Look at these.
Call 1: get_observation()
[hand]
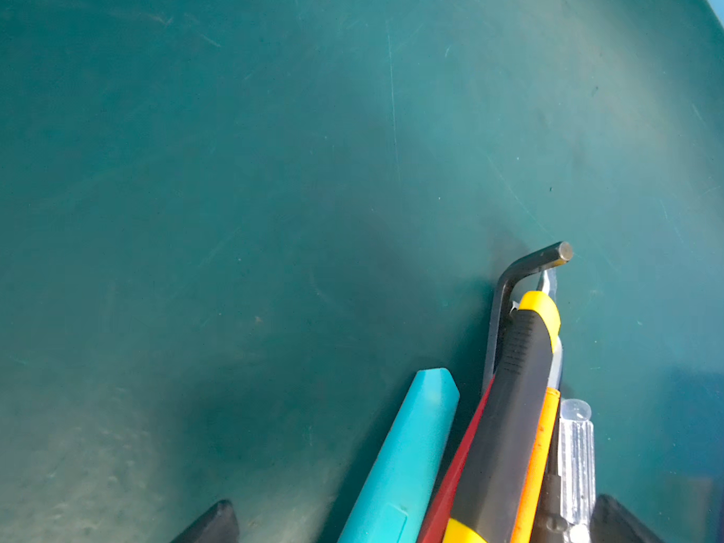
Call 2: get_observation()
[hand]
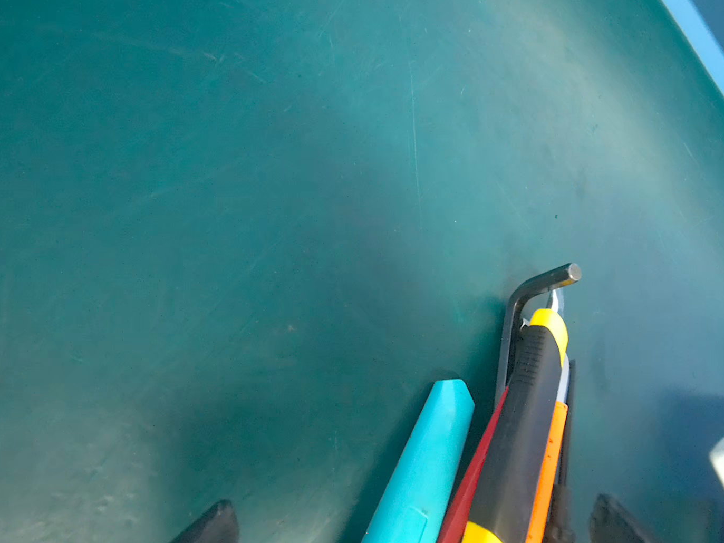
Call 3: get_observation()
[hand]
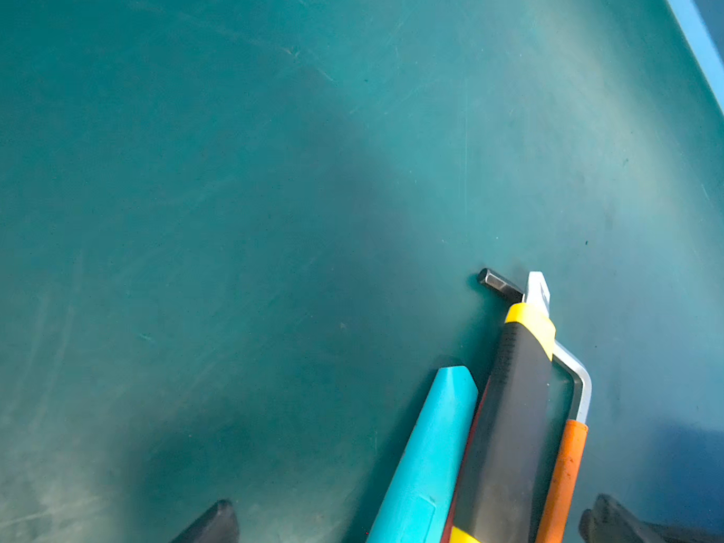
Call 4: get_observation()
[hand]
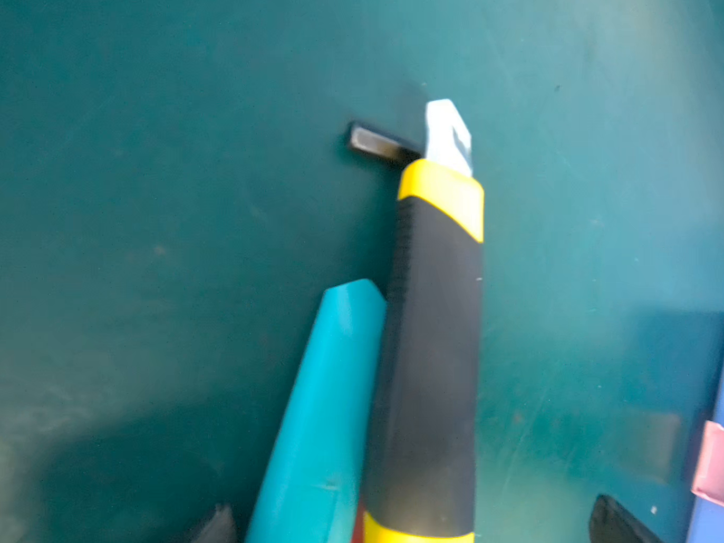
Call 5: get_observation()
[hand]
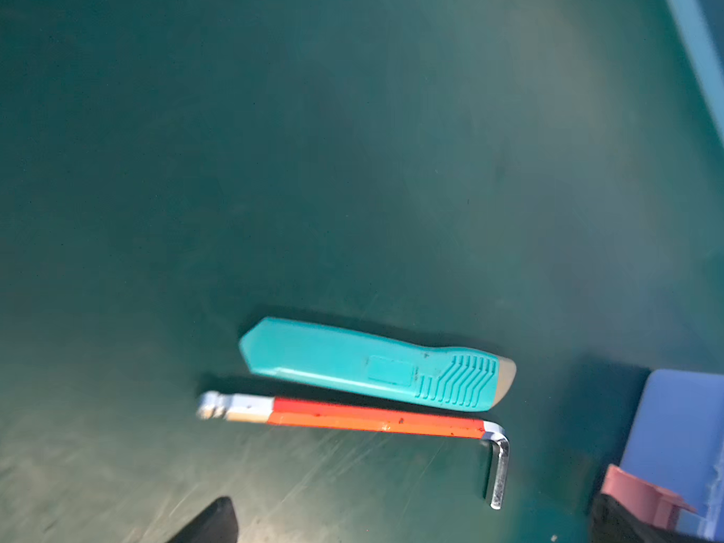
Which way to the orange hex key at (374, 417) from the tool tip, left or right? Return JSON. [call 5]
{"answer": "left"}
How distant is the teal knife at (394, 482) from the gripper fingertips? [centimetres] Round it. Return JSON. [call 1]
{"answer_cm": 4}
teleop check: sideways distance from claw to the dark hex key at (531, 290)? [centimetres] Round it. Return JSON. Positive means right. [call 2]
{"right_cm": 6}
